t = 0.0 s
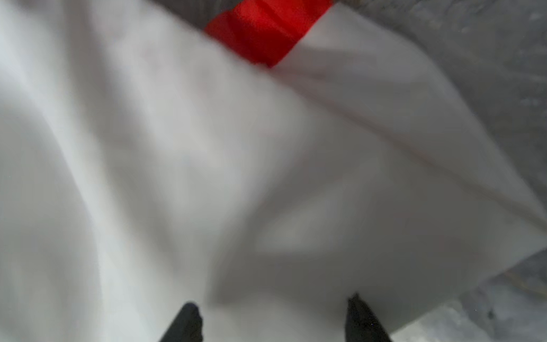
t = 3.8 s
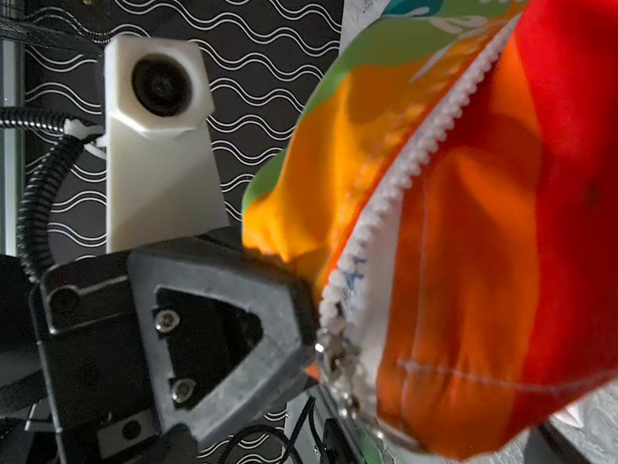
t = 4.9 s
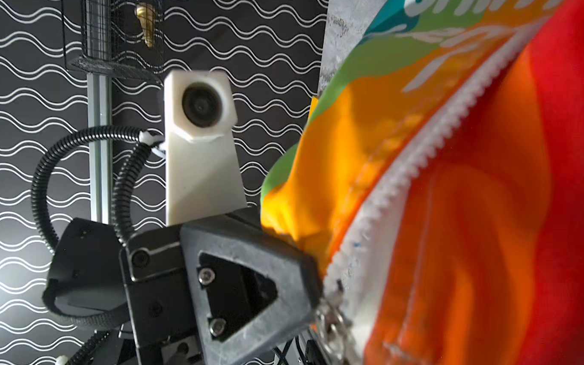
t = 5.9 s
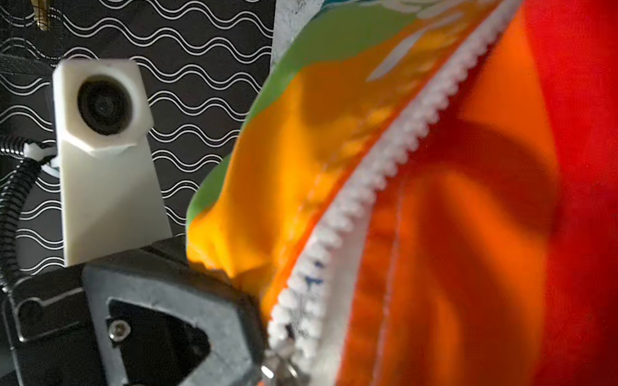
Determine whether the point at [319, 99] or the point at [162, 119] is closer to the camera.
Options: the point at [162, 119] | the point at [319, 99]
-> the point at [319, 99]
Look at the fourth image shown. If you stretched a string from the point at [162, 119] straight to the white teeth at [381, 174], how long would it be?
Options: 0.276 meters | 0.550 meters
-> 0.550 meters
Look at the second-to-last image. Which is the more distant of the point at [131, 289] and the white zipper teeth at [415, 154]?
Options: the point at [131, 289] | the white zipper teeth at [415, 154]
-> the point at [131, 289]
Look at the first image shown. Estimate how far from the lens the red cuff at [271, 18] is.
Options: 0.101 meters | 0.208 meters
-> 0.101 meters
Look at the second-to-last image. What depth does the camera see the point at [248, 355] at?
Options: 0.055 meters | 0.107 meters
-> 0.107 meters
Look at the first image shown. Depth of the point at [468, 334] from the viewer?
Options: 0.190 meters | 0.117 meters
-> 0.117 meters
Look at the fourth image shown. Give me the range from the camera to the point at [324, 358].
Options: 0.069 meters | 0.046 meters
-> 0.069 meters
